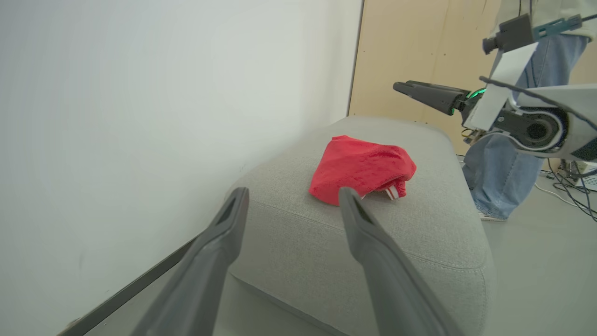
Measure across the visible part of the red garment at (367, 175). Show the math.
Actual size ~ 17.0 cm
Opposite edges: (318, 165), (405, 183)
Apparent size = sqrt((405 - 318)**2 + (183 - 165)**2) = 89 px
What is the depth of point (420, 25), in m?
1.502
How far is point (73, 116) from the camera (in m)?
0.432
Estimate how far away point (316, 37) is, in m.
1.195
